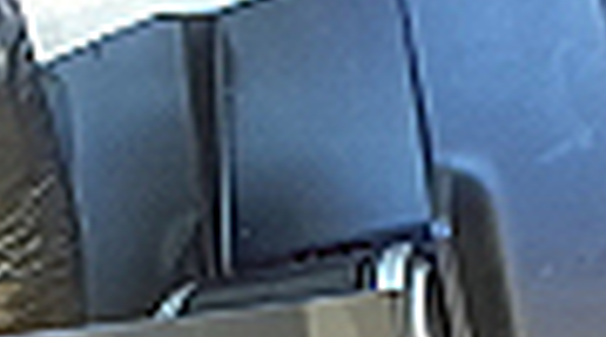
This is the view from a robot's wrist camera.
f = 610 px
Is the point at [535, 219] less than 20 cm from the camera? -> No.
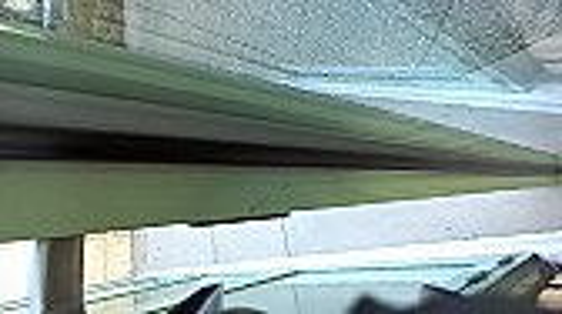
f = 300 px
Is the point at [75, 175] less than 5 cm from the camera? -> No.
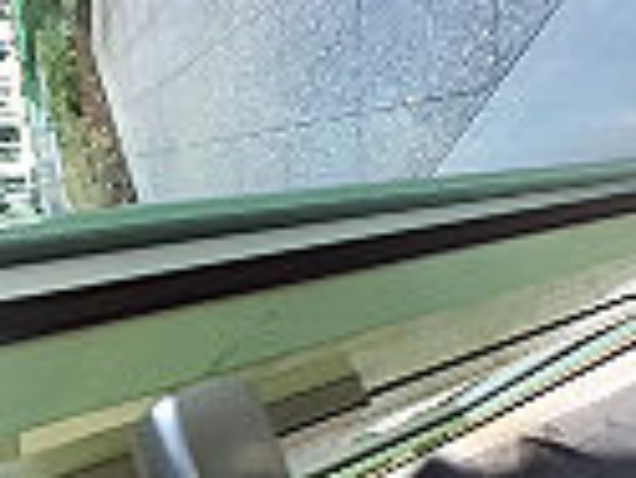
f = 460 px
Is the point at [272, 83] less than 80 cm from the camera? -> No.
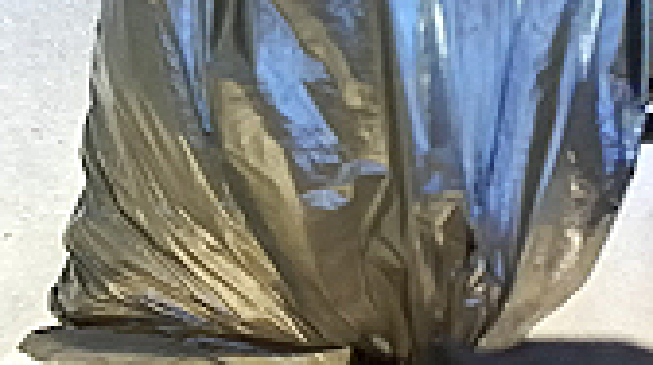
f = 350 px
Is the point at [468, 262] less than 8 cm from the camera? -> No.
